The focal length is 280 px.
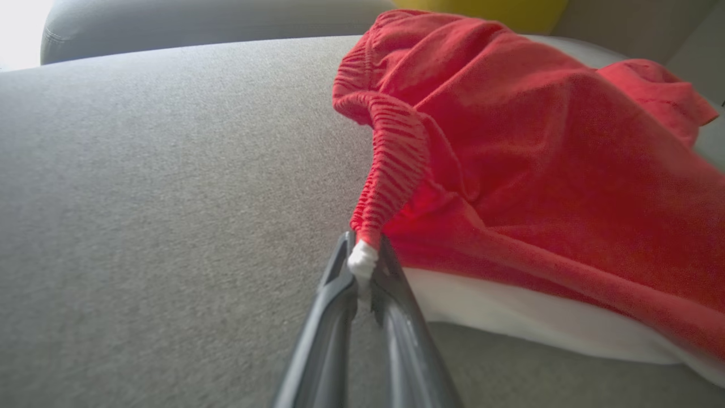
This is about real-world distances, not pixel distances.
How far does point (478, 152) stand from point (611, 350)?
0.305 ft

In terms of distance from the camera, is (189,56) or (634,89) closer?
(634,89)

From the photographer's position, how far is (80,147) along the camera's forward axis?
0.398ft

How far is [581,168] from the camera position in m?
0.114

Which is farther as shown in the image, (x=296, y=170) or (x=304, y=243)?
(x=296, y=170)

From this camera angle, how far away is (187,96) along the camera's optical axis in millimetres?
155

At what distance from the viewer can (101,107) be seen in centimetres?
14.2

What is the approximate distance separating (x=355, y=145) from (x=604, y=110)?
0.106 m

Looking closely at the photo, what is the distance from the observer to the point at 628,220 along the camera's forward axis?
0.115 metres

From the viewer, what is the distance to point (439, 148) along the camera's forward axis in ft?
0.365

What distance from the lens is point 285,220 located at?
0.364ft

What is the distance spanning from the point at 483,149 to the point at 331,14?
1.435ft

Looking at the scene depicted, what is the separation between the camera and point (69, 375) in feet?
0.233

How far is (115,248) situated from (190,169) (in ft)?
0.140

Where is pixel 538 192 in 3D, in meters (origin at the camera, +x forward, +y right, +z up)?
(0.117, 0.075, 0.010)

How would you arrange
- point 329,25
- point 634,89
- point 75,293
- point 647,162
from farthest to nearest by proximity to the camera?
point 329,25 > point 634,89 > point 647,162 > point 75,293

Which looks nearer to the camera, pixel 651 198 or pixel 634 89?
pixel 651 198

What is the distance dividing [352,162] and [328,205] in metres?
0.030

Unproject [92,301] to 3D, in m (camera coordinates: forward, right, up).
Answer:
(0.083, -0.085, -0.027)

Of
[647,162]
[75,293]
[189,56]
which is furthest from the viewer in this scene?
[189,56]

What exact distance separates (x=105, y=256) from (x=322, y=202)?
79 millimetres

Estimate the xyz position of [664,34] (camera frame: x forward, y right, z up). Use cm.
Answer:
(44.2, 52.7, 31.8)

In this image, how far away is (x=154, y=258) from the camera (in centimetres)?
9.4
